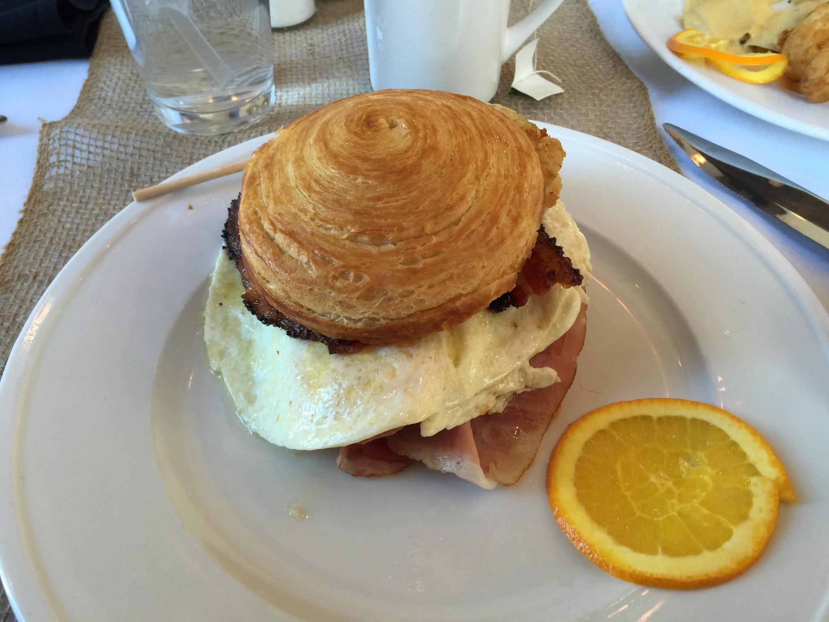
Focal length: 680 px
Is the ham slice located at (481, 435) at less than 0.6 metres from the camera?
Yes
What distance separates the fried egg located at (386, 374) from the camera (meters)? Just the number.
0.210
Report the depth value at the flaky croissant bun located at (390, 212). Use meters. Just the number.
0.193
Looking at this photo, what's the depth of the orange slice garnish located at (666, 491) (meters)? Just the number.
0.193
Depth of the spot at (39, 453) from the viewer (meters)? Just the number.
0.199
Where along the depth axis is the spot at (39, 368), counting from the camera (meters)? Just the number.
0.217
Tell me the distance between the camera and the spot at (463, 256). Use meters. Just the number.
0.195
